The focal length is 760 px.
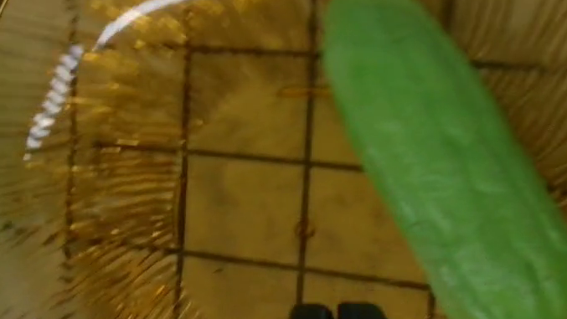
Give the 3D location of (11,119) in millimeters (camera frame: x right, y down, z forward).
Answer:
(-99, -15, 280)

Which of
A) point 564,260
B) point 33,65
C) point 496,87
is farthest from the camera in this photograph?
point 33,65

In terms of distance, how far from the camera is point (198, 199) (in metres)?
0.29

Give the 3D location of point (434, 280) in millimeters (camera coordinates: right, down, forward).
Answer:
(46, 37, 231)

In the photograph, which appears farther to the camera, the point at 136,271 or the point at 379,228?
the point at 136,271

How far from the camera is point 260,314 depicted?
11.17 inches

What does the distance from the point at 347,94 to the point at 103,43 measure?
103mm

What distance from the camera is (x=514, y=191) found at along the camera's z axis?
21.1 centimetres

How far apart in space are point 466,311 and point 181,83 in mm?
133

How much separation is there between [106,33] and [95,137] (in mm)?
41

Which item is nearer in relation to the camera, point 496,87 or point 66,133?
point 496,87

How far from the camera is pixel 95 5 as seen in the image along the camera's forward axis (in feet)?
0.89

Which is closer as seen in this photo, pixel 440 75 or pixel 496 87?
pixel 440 75

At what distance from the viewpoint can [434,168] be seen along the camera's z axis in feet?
0.71

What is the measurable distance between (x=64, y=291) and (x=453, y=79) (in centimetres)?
17.5

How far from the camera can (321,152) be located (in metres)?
0.27

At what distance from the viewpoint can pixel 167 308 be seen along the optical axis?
0.29 m

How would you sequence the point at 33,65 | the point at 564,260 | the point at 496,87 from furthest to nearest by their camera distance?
the point at 33,65, the point at 496,87, the point at 564,260

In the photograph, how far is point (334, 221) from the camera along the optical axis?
0.27m

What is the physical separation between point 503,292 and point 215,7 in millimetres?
139

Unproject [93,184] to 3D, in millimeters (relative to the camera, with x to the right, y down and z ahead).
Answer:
(-74, 10, 298)

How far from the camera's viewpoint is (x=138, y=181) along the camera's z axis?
29.3 centimetres
